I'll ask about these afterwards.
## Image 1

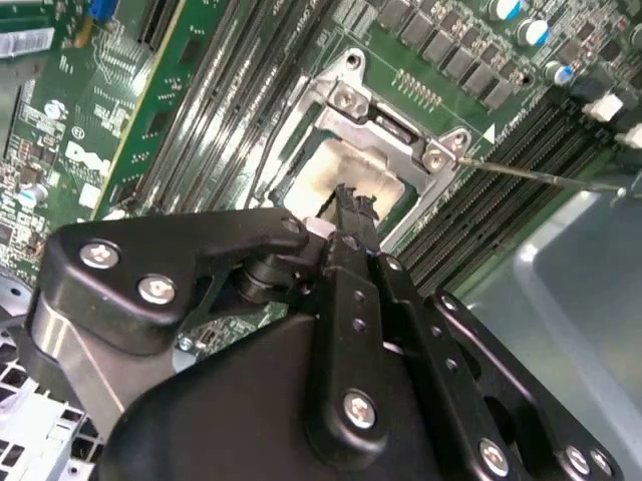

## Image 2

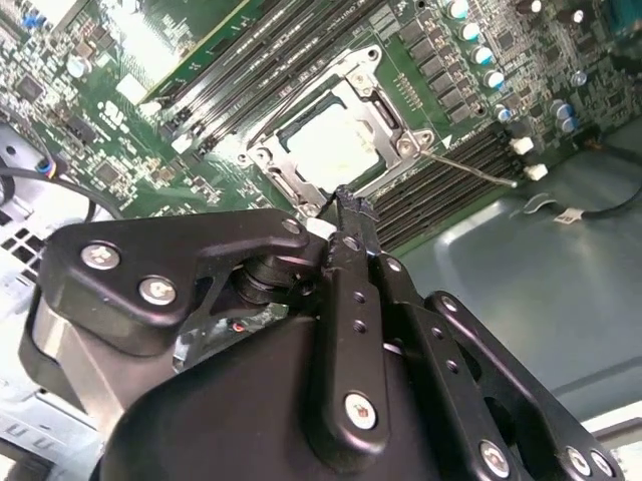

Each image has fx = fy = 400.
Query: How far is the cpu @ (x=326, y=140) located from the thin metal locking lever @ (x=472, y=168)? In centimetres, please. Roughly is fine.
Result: about 9 cm
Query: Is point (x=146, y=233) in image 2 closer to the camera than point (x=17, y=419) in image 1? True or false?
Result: true
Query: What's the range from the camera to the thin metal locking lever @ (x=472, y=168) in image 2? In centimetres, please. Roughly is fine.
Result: about 24 cm
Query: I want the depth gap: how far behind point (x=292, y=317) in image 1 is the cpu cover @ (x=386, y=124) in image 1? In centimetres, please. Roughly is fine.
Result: about 8 cm
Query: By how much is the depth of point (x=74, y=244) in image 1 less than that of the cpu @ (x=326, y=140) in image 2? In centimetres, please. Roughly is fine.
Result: 16 cm
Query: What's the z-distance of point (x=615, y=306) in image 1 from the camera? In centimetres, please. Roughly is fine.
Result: about 15 cm
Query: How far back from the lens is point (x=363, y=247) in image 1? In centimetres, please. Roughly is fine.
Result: about 13 cm
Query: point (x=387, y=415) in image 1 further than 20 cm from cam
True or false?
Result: false
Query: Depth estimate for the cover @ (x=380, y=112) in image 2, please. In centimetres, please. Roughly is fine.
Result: about 22 cm
